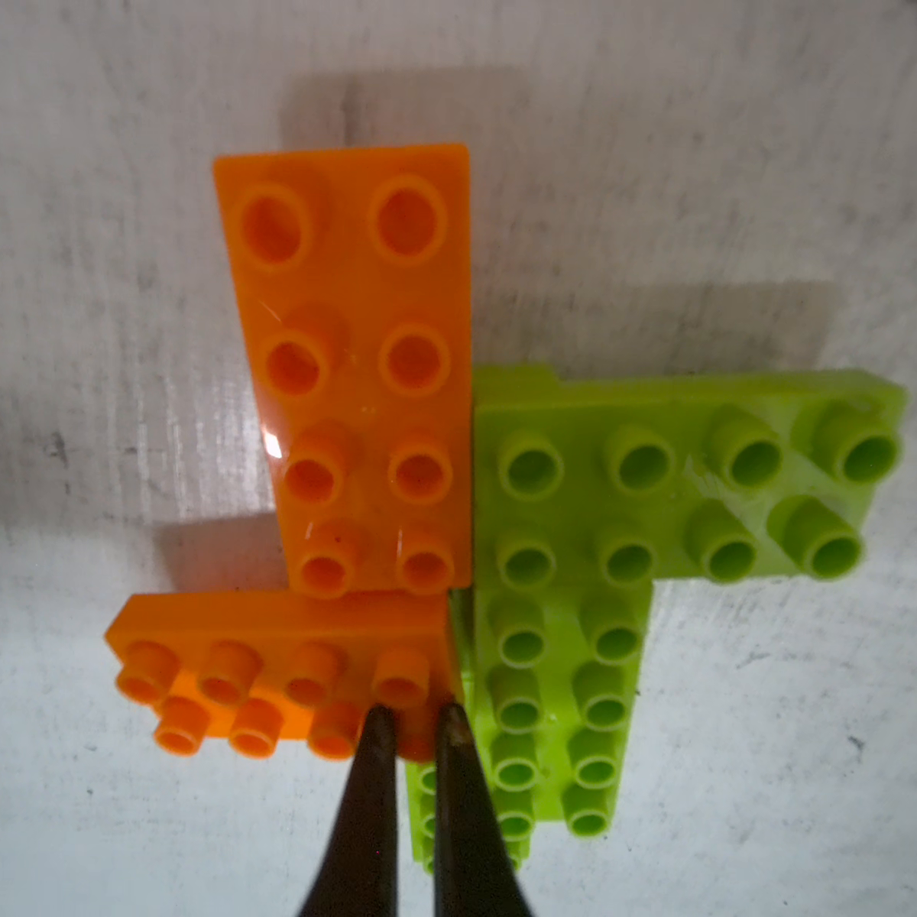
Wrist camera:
Question: I need to line up with the small green brick @ (636, 482). How far sideways?
Answer: right 33 millimetres

Question: Along the gripper's forward direction, how far do the fingertips have left to the orange brick @ (315, 319)?
Answer: ~8 millimetres

Question: Tell me the horizontal and vertical moves to align the end effector with the orange brick @ (315, 319).
Answer: left 13 millimetres and up 72 millimetres

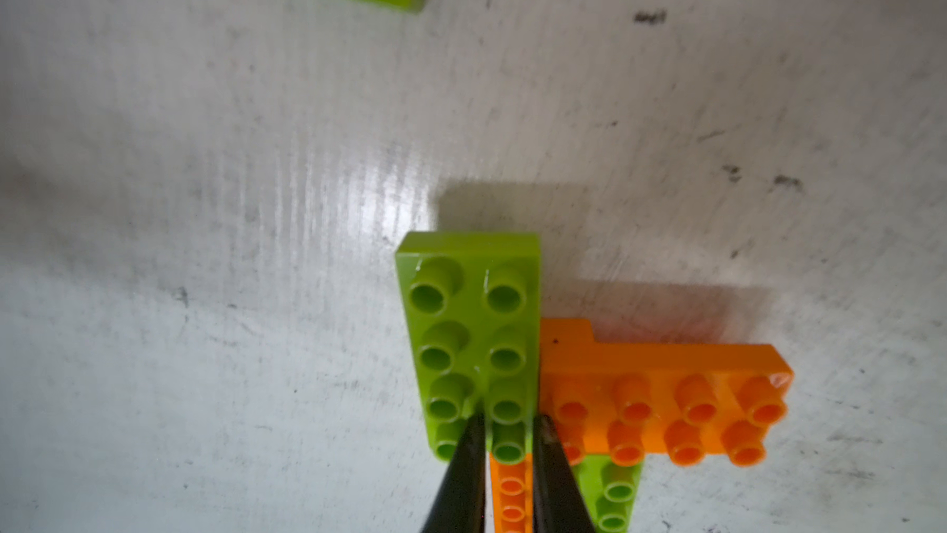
Question: I need to line up with the glossy lime-green brick @ (608, 483). How far sideways?
Answer: right 30 millimetres

Question: Tell me the horizontal and vertical moves to align the end effector with the orange brick @ (685, 401).
Answer: right 46 millimetres and up 13 millimetres

